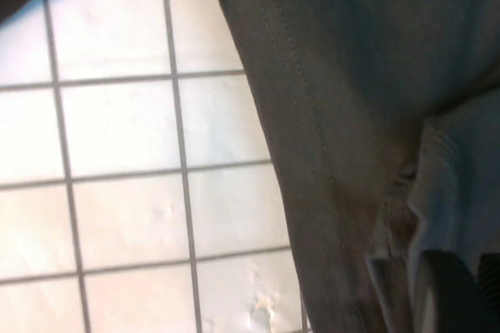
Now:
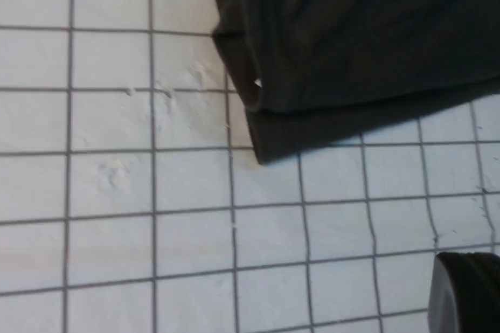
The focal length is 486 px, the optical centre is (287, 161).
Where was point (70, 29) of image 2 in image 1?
[80, 273]
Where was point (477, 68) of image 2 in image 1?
out of view
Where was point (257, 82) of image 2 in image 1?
out of view
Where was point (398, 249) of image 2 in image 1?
out of view
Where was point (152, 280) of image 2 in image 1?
out of view
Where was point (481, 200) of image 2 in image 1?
out of view
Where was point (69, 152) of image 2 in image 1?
out of view
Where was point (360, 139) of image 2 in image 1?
out of view
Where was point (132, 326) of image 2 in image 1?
out of view
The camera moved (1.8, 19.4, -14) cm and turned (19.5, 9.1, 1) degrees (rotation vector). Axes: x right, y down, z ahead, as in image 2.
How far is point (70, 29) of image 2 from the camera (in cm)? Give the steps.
Same point in image 1: (80, 273)
Lens distortion: small
Corrected for the turn = (80, 273) rotated by (-19.5, -9.1, -1) degrees = (-61, 499)
Shift in y = 499 − 29 = 470 px
Pixels from centre = 499 − 161 = 338 px
Depth = (focal length × move down − pixels from centre × move ahead) / shift = (486 × 19.4 − 338 × (-14)) / 470 = (9428.4 − (-4732)) / 470 = 14160.4 / 470 = 30.1 cm
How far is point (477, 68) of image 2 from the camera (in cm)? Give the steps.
Same point in image 1: out of view, so can't triangulate
Depth by eye ≈ 34.8 cm
